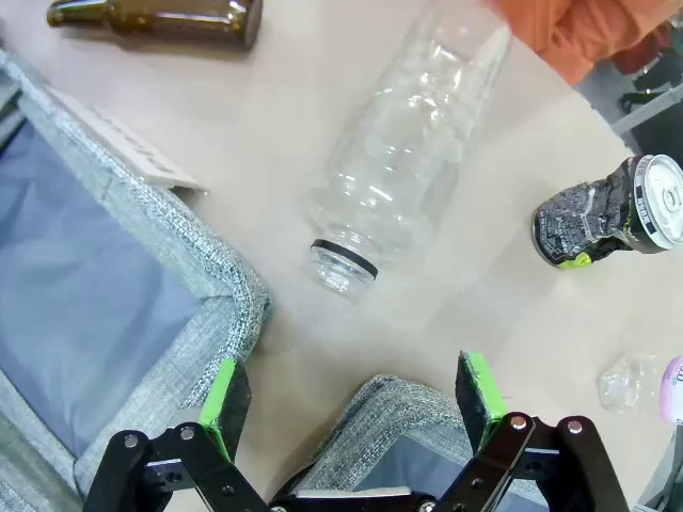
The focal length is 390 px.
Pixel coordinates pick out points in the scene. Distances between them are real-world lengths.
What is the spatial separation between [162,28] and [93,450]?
30.5 centimetres

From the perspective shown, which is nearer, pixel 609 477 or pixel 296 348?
pixel 609 477

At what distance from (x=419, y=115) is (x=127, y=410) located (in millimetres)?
298

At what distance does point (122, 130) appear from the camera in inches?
9.45

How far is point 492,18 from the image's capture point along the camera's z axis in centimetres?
31.0

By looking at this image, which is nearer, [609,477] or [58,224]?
[609,477]

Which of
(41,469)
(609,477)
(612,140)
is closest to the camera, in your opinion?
(609,477)

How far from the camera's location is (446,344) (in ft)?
0.865

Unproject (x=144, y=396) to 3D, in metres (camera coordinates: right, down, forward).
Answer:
(-0.124, 0.083, 0.211)

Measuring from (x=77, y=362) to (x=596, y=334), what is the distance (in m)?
0.411

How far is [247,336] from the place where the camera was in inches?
6.22

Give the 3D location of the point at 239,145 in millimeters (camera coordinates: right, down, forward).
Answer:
(-73, -84, 259)

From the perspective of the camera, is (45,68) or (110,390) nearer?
(110,390)

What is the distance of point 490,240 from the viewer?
27.8 cm

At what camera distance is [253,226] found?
0.834 ft

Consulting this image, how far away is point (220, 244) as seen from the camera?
0.542ft

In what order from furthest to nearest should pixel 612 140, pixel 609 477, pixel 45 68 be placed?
pixel 612 140
pixel 45 68
pixel 609 477

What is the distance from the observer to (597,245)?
22.8cm

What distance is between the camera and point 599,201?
21.0 cm

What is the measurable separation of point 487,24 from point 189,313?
0.366 metres

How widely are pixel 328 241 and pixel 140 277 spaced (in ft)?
0.420

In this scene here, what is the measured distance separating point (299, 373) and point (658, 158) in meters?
0.263

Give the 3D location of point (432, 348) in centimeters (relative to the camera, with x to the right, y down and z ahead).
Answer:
(6.3, 5.9, 26.2)
